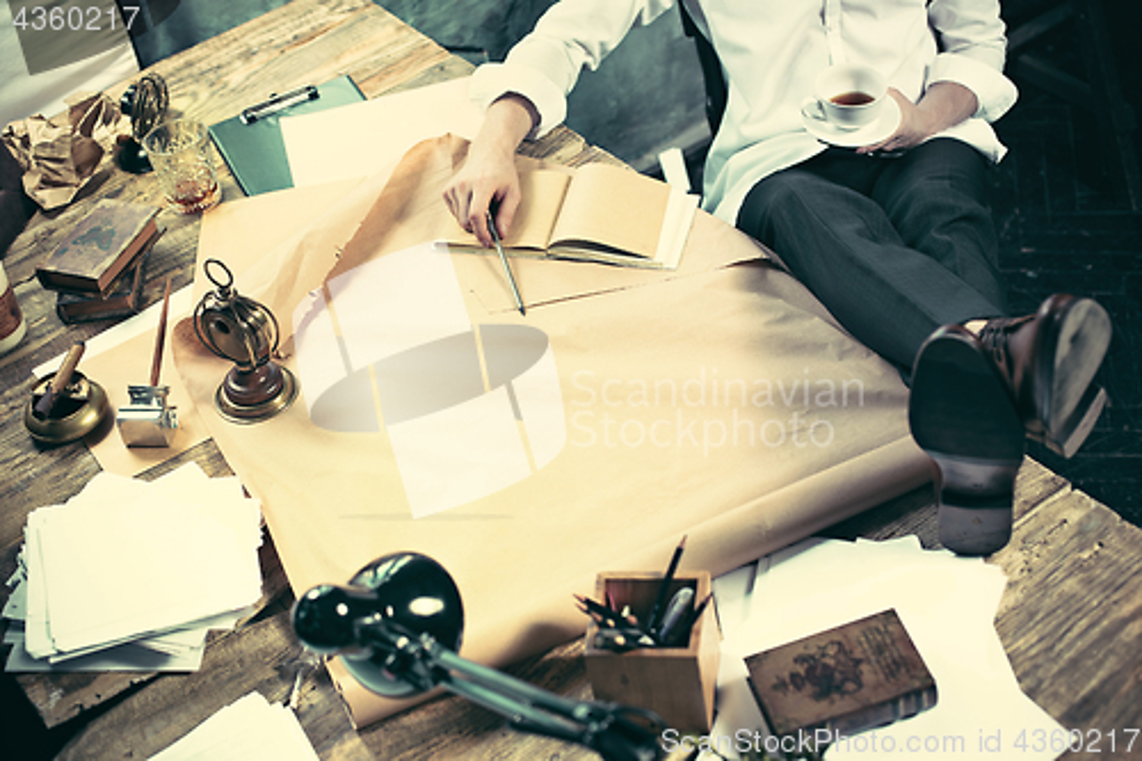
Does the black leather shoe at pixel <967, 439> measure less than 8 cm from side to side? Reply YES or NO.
NO
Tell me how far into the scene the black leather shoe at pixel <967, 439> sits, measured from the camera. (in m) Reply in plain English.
Relative to the camera, the black leather shoe at pixel <967, 439> sits at a depth of 1.224 m.
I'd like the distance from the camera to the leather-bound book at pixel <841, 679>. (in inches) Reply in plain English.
The distance from the camera to the leather-bound book at pixel <841, 679> is 44.1 in.
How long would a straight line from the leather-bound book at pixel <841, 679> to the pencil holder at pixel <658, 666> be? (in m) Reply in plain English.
The actual distance between the leather-bound book at pixel <841, 679> and the pencil holder at pixel <658, 666> is close to 0.187 m.
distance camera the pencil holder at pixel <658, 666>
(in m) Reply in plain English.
The range from the camera to the pencil holder at pixel <658, 666> is 1.094 m.
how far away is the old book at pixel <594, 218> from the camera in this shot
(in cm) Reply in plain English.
The old book at pixel <594, 218> has a depth from the camera of 158.2 cm.
